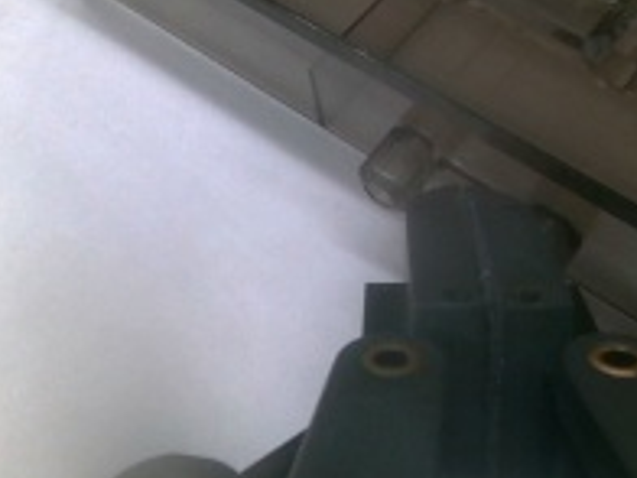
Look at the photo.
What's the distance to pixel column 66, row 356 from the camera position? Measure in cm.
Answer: 12.9
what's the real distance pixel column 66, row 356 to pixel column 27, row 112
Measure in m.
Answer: 0.055
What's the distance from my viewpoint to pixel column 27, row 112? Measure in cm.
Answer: 15.2
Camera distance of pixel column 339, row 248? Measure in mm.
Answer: 130
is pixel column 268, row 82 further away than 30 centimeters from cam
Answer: no
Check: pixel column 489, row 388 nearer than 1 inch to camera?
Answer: no
